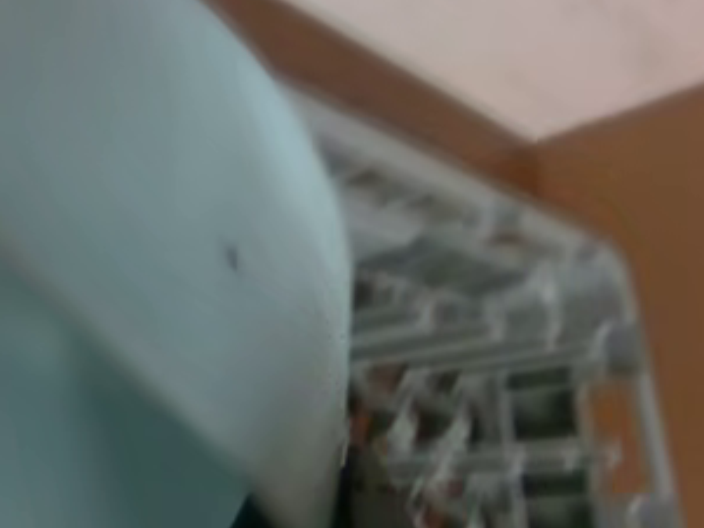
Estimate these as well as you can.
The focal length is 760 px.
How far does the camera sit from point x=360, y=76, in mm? About 473mm
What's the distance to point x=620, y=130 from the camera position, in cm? About 61.9cm
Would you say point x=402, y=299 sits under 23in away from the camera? Yes
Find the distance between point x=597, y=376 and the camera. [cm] About 44.2cm
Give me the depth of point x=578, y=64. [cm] About 54.4cm
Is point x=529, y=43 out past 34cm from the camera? Yes
